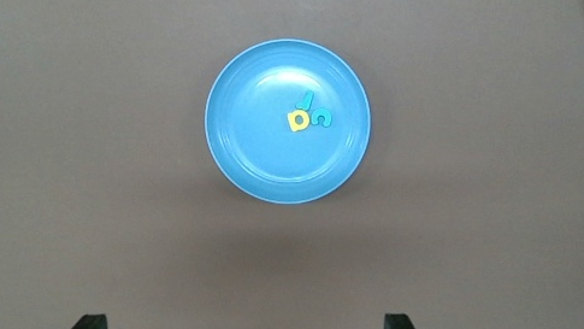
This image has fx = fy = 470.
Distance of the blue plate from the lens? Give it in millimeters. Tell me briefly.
Looking through the camera, the blue plate is about 570 millimetres away.
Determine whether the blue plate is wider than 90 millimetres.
Yes.
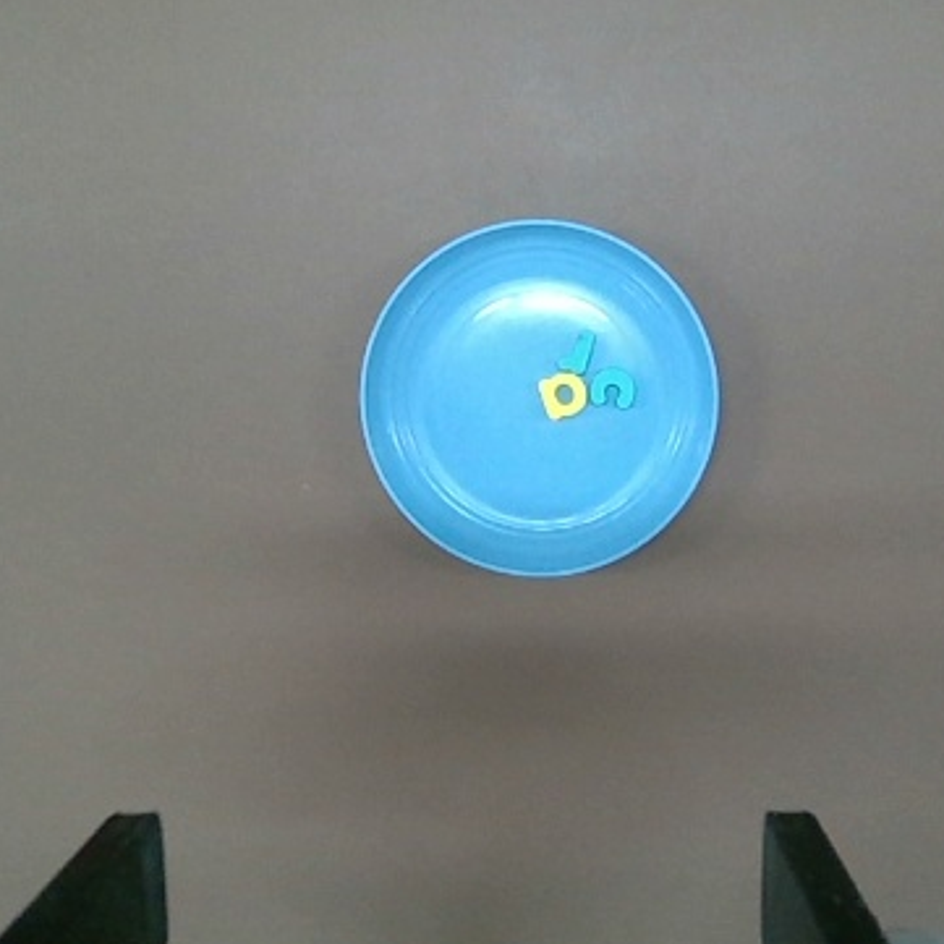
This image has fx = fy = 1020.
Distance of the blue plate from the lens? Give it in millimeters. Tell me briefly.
Looking through the camera, the blue plate is about 572 millimetres away.
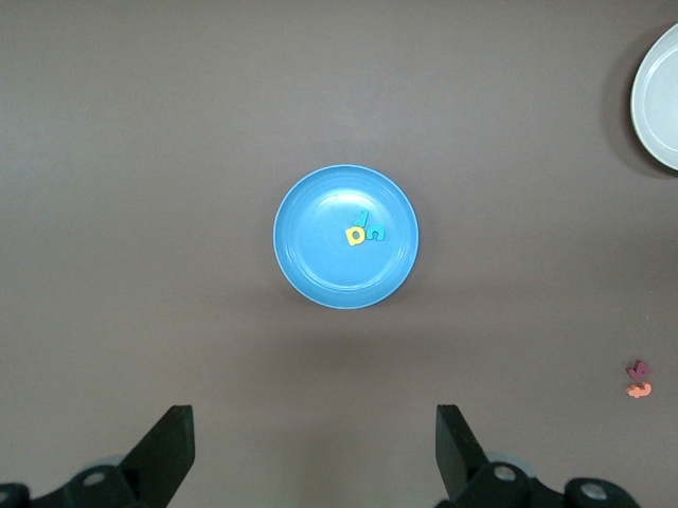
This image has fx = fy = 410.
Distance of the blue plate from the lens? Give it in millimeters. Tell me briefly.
Looking through the camera, the blue plate is about 572 millimetres away.
